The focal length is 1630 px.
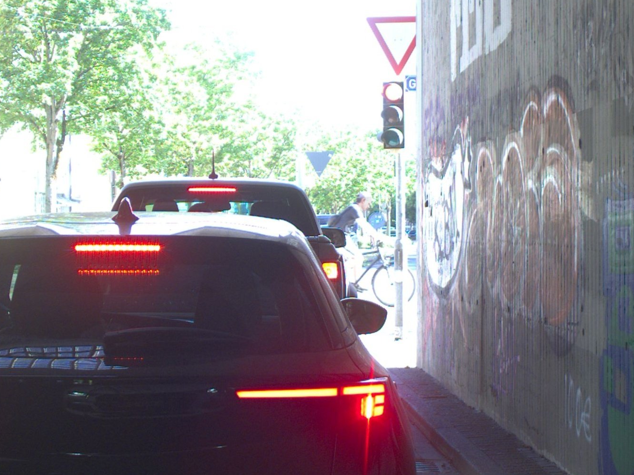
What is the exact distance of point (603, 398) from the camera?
8376mm

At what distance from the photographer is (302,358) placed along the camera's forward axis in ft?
14.7

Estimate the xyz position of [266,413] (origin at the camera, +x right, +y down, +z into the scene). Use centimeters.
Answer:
(-13, 47, 439)

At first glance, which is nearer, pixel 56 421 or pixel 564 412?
pixel 56 421

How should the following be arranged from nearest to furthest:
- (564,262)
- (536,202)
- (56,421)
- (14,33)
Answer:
(56,421) → (564,262) → (536,202) → (14,33)

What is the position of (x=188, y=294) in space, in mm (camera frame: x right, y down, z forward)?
(-374, 163, 4707)

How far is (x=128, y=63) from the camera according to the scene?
56.4 m

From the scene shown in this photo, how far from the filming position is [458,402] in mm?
13009

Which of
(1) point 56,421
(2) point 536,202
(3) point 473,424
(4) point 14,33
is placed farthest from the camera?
(4) point 14,33

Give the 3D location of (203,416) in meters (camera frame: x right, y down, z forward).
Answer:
(-0.30, 0.47, 4.30)

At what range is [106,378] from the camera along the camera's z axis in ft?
14.1

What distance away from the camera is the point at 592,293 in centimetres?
873

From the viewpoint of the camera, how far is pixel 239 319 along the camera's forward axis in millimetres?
4588

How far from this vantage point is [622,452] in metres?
8.02

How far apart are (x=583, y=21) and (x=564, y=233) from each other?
1.31m

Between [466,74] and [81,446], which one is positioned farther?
[466,74]

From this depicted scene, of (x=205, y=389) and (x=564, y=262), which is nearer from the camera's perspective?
(x=205, y=389)

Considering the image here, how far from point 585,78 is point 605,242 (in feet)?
3.41

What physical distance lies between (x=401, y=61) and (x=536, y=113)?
29.9ft

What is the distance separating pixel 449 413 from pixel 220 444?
8286mm

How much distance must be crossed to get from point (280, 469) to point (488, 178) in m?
8.09

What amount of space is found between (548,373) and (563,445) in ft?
1.85

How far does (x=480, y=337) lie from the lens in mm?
12668
